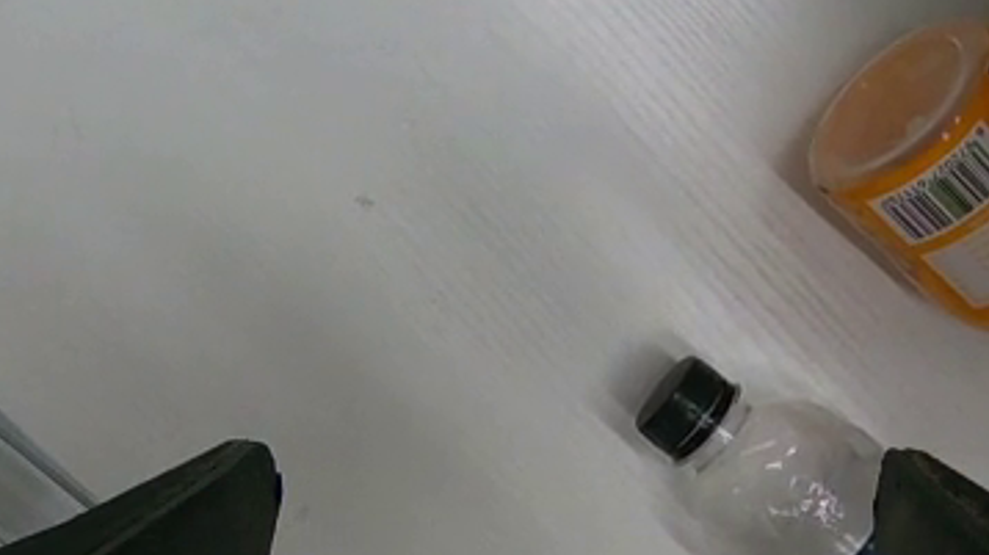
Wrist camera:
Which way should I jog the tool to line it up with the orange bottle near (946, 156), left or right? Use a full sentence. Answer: From the hand's current position, the orange bottle near (946, 156) is to the right.
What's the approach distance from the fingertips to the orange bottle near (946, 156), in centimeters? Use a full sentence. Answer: Projected onto the approach axis, the distance from the fingertips to the orange bottle near (946, 156) comes to 13.8 centimeters.
